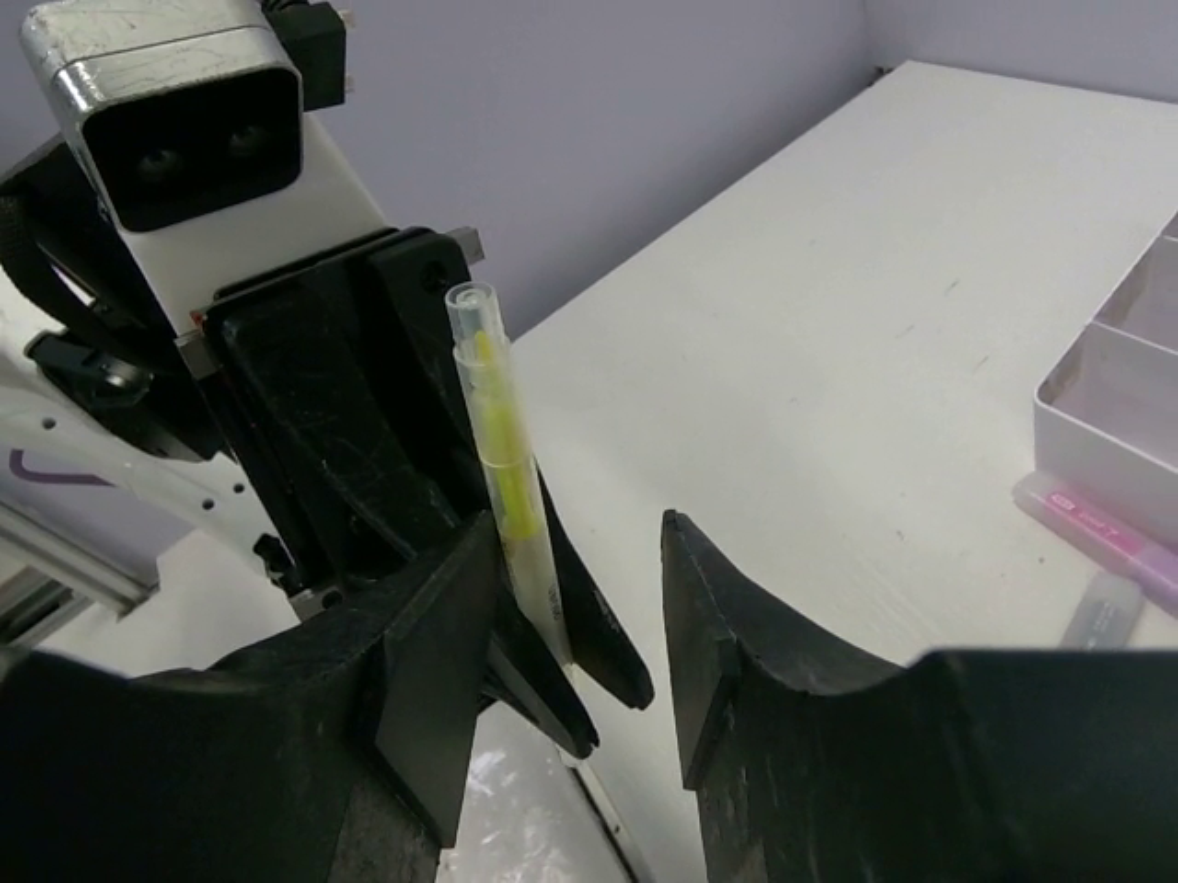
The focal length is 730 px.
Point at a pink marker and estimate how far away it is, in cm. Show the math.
Position in the image: (1105, 534)
Edges: (1092, 558), (1119, 519)
Size in the image = √((1119 - 1092)² + (558 - 519)²) = 47 px
Real size ≈ 2.6 cm
Distance from the camera = focal length × real size / size in the image = 730 × 2.6 / 47 = 40.4 cm
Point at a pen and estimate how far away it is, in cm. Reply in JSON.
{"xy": [501, 460], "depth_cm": 13.4}
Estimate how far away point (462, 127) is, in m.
0.671
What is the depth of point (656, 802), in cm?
40.5
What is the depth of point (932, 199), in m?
0.646
